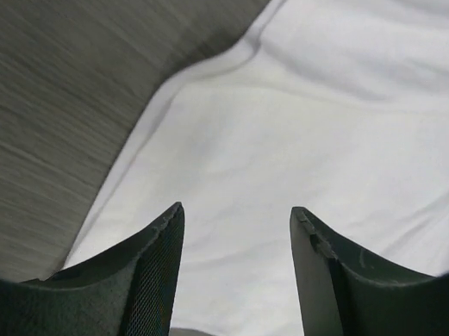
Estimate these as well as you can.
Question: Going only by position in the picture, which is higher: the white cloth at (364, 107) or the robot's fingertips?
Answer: In the picture, the white cloth at (364, 107) appears higher than the robot's fingertips.

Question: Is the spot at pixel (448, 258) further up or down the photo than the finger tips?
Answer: The spot at pixel (448, 258) is further down in the photo.

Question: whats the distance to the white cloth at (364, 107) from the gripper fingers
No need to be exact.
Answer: The Euclidean distance from the gripper fingertips to the white cloth is 0.18 m.

